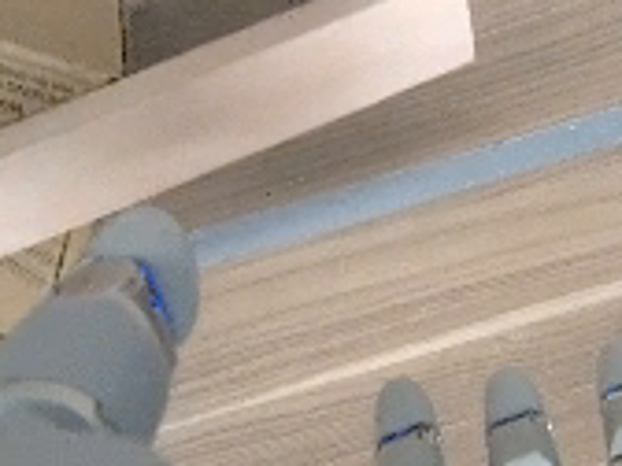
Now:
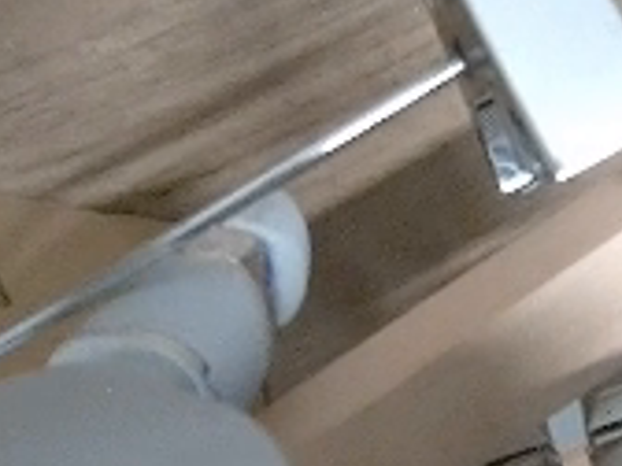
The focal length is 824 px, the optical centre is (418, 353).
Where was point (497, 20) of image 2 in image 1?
out of view
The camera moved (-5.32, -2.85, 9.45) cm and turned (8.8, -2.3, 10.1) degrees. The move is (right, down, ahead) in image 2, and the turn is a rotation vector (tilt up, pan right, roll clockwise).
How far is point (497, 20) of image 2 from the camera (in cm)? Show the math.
In image 1: out of view, so can't triangulate
Depth ≈ 10.4 cm
